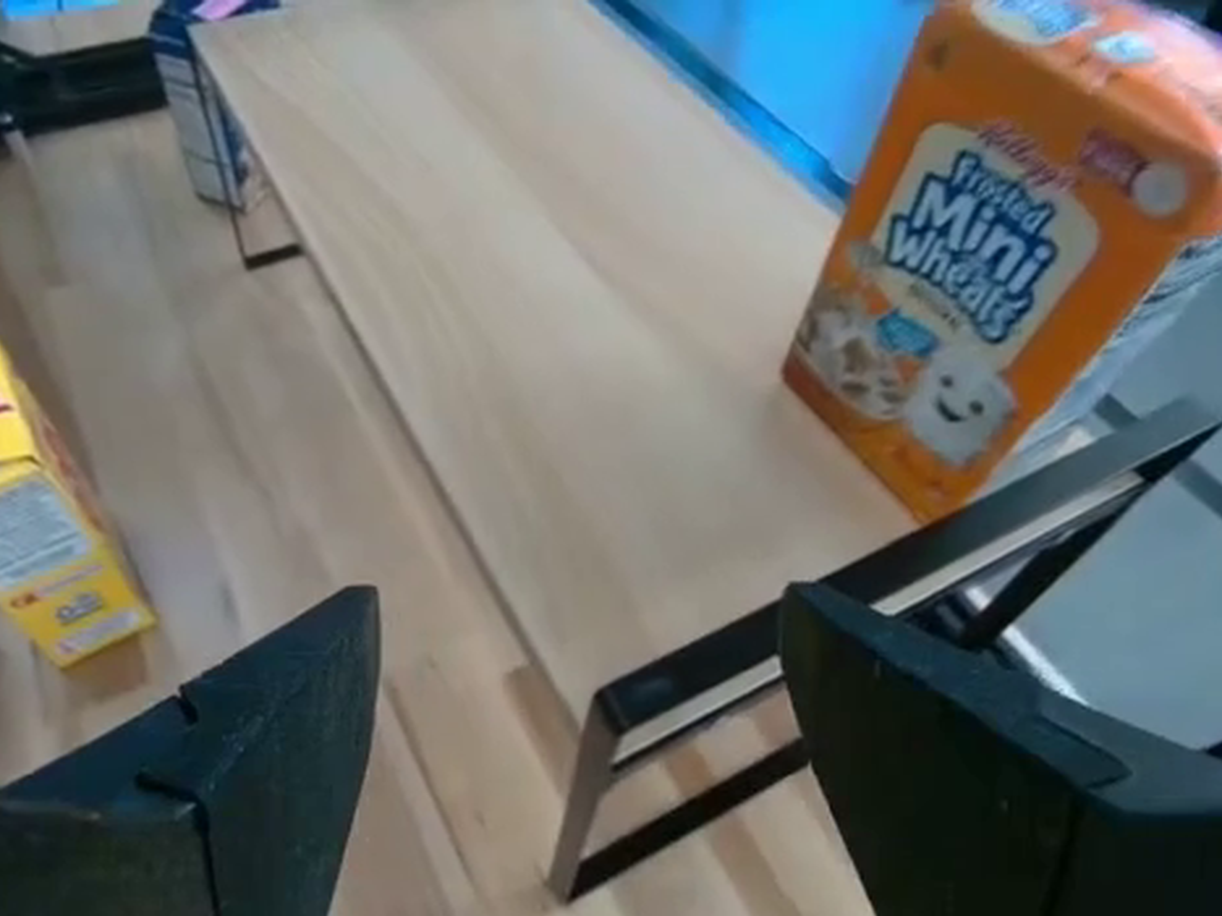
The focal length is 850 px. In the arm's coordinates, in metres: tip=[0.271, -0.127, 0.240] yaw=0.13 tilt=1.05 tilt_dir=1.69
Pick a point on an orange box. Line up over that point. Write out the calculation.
Orange box: pixel (1097, 145)
Going straight down, the gripper lands: below the image
Error right in the image ≈ 0.107 m
Error up in the image ≈ 0.102 m
Image right, in the arm's axes = (cos(yaw), sin(yaw)) = (cos(0.13), sin(0.13)) = (0.992, 0.130)
Image up, in the arm's axes = (-sin(yaw), cos(yaw)) = (-0.130, 0.992)
Move = error right * image right + error up * image up = 0.107 * (0.992, 0.130) + 0.102 * (-0.130, 0.992) = (0.093, 0.115) m
Target = tip + move = (0.271, -0.127) + (0.093, 0.115) = (0.364, -0.012) m
Length of the move = sqrt(0.093^2 + 0.115^2) = 0.148 m
Lined up to begin with (within 0.02 m)? 0.148 >= 0.02, so no
